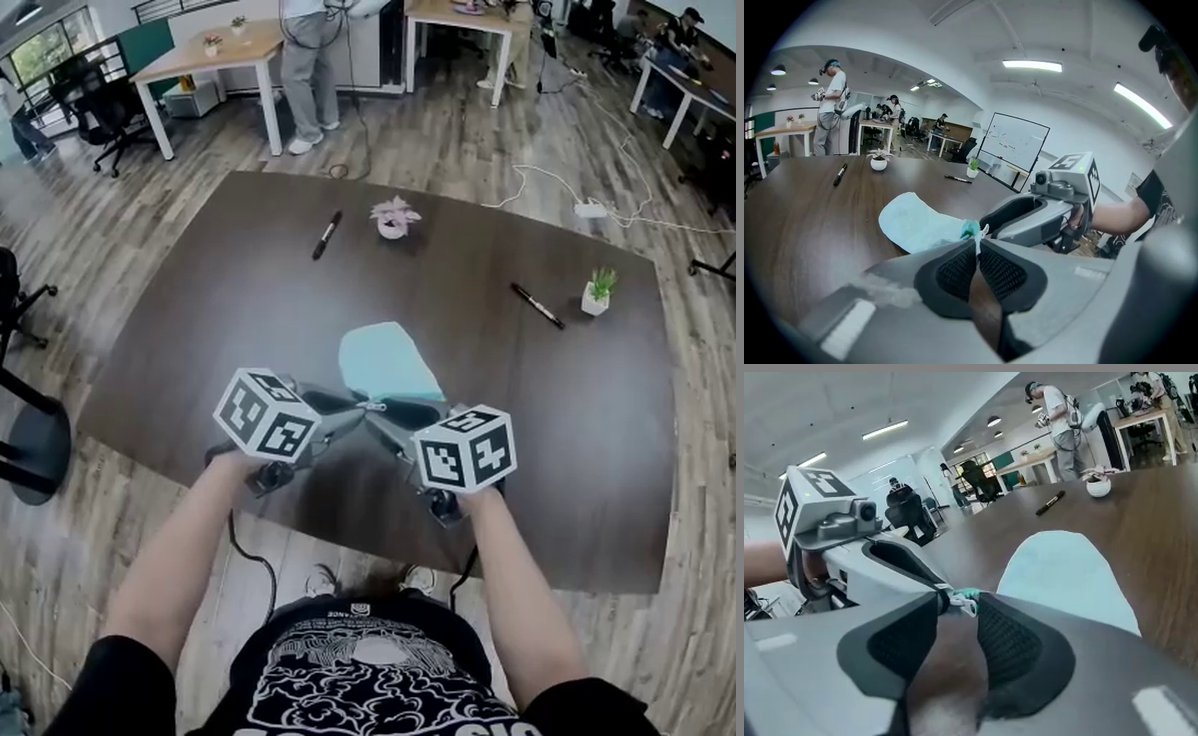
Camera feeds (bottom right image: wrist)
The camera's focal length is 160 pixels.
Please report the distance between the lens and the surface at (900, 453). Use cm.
398.4 centimetres, roughly.
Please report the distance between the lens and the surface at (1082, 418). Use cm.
121.6 centimetres, roughly.
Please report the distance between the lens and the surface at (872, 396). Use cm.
222.5 centimetres, roughly.
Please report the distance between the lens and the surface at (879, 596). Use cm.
10.8 centimetres, roughly.
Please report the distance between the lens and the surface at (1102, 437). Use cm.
149.5 centimetres, roughly.
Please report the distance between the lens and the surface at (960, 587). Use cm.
33.6 centimetres, roughly.
